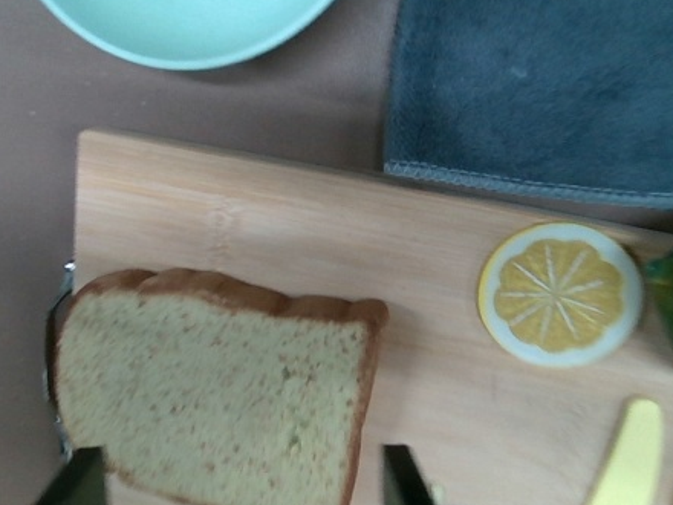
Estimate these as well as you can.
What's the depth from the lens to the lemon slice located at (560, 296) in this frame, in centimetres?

Somewhere near 23.4 centimetres.

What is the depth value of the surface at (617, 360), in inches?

Roughly 9.5 inches from the viewpoint.

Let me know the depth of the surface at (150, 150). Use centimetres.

Estimated at 24.3 centimetres.

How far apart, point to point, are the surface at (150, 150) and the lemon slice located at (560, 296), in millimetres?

I'd say 174 millimetres.

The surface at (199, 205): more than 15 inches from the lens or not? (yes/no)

No

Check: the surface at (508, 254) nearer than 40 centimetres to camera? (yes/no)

Yes

